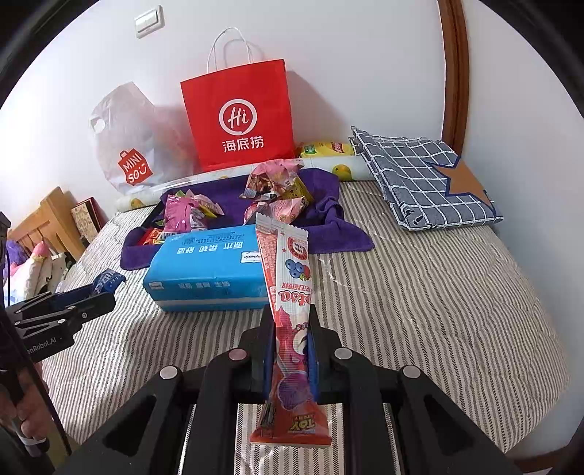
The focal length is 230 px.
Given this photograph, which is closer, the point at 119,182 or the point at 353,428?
the point at 353,428

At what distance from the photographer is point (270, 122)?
0.412 m

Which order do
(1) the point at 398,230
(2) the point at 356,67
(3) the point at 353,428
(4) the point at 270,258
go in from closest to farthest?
(3) the point at 353,428, (4) the point at 270,258, (1) the point at 398,230, (2) the point at 356,67

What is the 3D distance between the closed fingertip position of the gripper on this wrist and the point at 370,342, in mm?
113

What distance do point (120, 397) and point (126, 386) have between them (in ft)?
0.054

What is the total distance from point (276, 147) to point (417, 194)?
0.303m

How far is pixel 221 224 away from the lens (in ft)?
1.204

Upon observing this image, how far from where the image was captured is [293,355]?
9.6 centimetres

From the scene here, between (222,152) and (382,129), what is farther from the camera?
(382,129)

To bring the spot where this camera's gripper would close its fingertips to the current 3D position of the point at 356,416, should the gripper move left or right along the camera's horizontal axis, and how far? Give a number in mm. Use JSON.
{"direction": "right", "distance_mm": 18}

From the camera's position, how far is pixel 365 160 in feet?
1.406

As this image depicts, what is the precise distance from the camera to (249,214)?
0.316 meters

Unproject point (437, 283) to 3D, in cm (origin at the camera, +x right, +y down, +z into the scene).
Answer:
(18.6, 3.7, 23.6)

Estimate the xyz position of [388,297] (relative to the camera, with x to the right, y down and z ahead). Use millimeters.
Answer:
(113, 49, 233)

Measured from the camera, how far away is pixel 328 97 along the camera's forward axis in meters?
0.460

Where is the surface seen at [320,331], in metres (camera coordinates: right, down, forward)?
(0.014, 0.034, 0.095)

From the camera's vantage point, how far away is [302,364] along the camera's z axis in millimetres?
94

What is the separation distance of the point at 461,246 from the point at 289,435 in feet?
1.153

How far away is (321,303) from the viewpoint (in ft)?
0.784

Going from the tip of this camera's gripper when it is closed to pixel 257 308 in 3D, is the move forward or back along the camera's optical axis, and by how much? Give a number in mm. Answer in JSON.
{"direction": "forward", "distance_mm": 110}

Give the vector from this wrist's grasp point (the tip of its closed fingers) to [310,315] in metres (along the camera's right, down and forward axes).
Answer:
(0.010, -0.006, -0.021)

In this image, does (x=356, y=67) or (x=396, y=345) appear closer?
(x=396, y=345)

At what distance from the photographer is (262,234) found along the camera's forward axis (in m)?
0.120

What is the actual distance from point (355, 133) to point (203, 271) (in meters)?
0.419

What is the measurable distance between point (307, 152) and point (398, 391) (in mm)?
508

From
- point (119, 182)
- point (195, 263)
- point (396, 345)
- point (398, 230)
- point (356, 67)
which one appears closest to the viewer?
point (396, 345)

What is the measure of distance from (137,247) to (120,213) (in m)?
0.314
